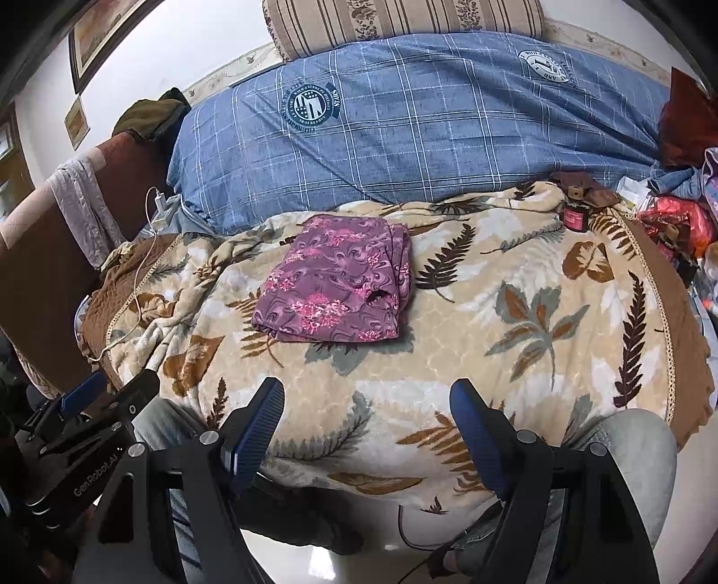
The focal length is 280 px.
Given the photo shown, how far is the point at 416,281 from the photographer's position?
40.9 cm

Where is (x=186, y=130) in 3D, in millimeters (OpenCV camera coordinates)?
(-563, -560, 605)

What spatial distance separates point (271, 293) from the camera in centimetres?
36.4

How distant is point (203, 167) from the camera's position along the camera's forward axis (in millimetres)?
621

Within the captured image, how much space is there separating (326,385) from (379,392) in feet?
0.223

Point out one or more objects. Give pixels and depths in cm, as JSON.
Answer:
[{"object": "small red jar", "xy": [574, 215], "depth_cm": 41.3}]

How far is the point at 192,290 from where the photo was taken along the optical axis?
50.2cm

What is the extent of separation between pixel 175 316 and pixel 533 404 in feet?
2.071

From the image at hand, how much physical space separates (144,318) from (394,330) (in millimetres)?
533

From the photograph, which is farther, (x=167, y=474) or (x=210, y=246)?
(x=210, y=246)

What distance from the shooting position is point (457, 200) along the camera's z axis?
548 mm

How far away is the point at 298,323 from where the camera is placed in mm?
341

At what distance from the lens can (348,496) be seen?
1.871 feet

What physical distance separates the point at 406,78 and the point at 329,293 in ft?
1.709

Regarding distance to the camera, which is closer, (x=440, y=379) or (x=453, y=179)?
(x=440, y=379)

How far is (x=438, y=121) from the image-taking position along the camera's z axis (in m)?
0.492

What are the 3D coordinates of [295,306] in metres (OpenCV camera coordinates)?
(-0.090, -0.001, 0.352)

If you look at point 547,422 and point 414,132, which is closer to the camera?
point 547,422
